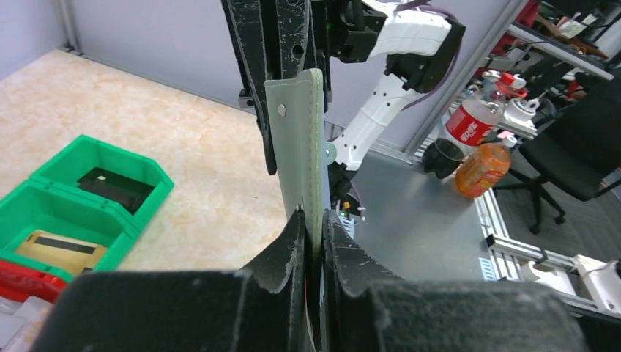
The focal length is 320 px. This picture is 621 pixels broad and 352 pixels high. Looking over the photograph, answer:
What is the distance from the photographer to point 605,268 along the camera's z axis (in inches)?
31.71

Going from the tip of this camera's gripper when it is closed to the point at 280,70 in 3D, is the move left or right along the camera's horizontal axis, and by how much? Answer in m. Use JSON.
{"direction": "left", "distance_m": 0.024}

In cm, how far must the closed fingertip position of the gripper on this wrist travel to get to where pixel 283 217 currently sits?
55.3

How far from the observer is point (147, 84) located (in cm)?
83.8

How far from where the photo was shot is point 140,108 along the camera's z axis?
0.773 metres

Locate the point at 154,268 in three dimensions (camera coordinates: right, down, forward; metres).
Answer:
(-0.277, 0.159, 0.539)

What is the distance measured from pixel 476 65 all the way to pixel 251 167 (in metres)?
0.609

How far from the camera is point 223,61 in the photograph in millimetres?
865

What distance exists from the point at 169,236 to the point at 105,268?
0.384 feet

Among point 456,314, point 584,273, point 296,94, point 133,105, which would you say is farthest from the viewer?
point 584,273

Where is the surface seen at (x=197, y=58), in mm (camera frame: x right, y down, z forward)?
(-326, -324, 868)

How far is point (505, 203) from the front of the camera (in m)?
2.476

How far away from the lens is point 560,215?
8.233ft

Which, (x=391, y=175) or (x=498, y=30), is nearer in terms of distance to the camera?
(x=498, y=30)

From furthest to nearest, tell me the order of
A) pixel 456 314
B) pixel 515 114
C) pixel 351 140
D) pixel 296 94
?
pixel 515 114 → pixel 351 140 → pixel 296 94 → pixel 456 314

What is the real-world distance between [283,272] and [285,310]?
0.053 ft

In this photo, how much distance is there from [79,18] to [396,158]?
959 mm

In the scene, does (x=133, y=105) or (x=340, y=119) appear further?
(x=340, y=119)

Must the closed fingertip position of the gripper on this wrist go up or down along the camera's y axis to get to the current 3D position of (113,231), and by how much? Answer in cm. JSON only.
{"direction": "down", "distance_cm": 7.4}

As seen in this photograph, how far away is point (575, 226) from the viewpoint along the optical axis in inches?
101.74

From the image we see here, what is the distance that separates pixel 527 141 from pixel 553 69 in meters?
1.246

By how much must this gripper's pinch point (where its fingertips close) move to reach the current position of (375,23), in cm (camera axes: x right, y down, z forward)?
(6.7, -19.0, 20.4)

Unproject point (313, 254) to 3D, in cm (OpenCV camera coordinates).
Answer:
(-0.1, 2.8, 11.1)

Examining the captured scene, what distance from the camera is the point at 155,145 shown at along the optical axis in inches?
28.04

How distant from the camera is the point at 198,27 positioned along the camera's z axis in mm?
807

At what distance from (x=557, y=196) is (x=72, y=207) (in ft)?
11.381

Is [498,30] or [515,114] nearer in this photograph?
[498,30]
